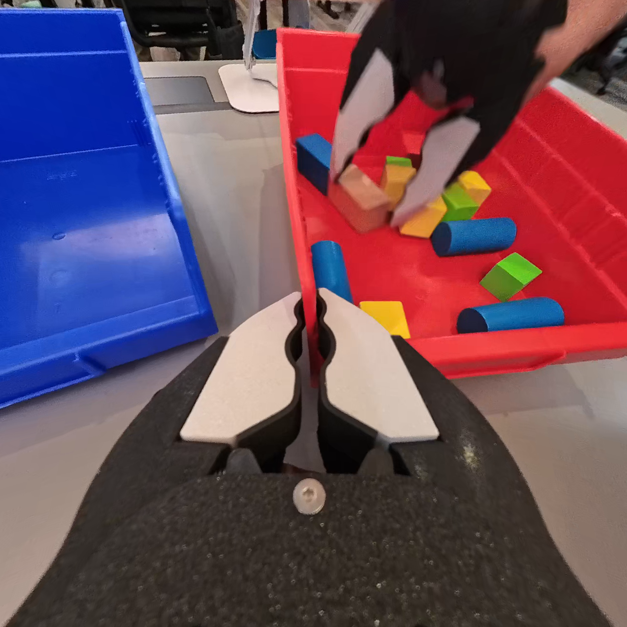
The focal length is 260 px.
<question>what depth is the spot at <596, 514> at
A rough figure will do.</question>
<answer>6 inches</answer>
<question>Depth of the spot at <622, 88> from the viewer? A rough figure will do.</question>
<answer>100 inches</answer>
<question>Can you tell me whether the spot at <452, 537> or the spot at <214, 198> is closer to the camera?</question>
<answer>the spot at <452, 537></answer>
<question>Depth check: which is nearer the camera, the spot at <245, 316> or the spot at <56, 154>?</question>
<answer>the spot at <245, 316></answer>
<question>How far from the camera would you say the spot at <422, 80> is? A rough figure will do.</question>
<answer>6 inches</answer>
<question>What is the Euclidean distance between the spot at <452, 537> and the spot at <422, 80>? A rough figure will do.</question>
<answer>9 inches</answer>
